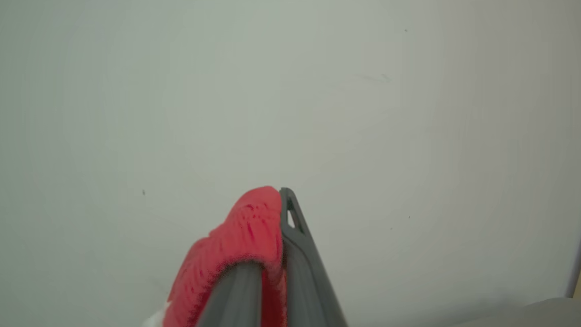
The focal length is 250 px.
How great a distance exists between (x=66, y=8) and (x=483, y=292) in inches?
40.38

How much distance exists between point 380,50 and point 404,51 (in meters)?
0.052

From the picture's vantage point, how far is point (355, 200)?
47.9 cm

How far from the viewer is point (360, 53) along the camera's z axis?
0.457 metres

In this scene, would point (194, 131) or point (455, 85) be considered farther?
point (455, 85)

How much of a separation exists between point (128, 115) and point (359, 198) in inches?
16.58

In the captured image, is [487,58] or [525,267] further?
[525,267]

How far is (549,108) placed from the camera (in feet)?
1.996

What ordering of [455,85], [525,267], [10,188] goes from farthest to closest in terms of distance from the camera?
[525,267] > [455,85] > [10,188]

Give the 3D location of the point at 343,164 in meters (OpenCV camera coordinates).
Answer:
(0.097, 0.002, 0.466)

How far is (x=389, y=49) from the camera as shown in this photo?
47.2 centimetres

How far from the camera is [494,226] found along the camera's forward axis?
59.2 centimetres

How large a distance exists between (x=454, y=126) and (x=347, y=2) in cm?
33.0

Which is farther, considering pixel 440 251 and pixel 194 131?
pixel 440 251

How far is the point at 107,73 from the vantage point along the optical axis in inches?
13.79

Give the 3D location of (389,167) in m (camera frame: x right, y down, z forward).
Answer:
(0.195, 0.008, 0.494)

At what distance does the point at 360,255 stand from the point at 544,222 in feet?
1.889

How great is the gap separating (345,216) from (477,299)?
18.37 inches

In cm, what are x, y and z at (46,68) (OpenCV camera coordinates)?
(-34.7, -13.7, 32.7)

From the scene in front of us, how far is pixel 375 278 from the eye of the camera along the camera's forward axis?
51.0 centimetres

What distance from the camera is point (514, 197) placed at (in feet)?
1.979

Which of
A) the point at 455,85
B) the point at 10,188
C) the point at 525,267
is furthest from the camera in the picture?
the point at 525,267

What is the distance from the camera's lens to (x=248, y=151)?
0.416m
